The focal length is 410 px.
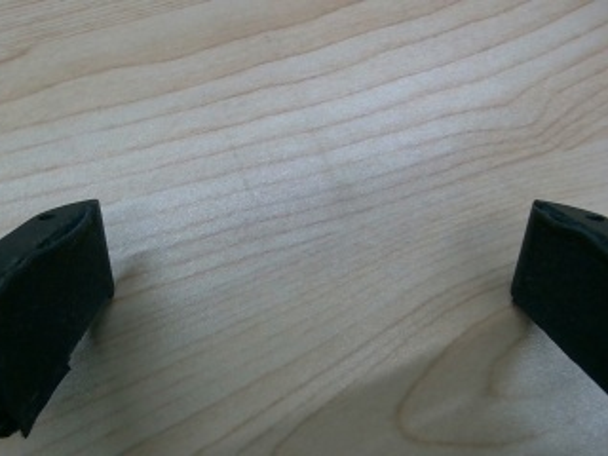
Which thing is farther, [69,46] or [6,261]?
[69,46]

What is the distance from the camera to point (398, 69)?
124 millimetres

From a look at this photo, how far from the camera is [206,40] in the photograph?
123 mm

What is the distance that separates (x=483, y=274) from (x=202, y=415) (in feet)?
0.239

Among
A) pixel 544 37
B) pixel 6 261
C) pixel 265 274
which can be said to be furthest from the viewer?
pixel 544 37

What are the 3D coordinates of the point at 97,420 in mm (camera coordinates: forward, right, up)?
(84, -43, -41)

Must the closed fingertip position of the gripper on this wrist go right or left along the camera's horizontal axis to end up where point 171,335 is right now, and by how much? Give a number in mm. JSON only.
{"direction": "left", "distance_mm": 34}

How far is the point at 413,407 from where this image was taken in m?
0.089

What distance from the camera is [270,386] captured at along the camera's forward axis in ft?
0.291

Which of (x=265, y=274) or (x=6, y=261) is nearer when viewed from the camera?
(x=6, y=261)

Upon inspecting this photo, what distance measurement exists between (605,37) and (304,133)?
10.4 centimetres

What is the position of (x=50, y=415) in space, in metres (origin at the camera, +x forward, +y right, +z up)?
(0.083, -0.053, -0.040)

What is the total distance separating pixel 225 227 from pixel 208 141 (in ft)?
0.084

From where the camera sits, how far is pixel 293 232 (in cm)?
10.3

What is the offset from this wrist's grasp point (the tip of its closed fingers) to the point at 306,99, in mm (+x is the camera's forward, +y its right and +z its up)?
(5, -4, 43)

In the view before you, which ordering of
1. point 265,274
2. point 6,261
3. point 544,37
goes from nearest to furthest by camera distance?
point 6,261 → point 265,274 → point 544,37

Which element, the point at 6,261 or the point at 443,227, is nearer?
the point at 6,261

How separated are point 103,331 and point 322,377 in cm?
5.0

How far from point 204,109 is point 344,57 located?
4.5 cm

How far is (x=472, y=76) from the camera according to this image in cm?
12.5

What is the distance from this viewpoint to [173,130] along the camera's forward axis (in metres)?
0.111

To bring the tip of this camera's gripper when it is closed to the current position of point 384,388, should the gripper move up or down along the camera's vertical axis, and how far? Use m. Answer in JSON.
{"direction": "down", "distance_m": 0.029}

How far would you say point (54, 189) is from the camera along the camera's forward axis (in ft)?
0.332

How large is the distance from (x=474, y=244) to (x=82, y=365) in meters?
0.096

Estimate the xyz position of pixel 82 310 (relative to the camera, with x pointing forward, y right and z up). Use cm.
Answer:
(7.2, -4.0, -1.5)

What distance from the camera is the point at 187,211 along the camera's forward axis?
0.102m

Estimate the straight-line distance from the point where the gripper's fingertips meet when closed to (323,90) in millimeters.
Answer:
47
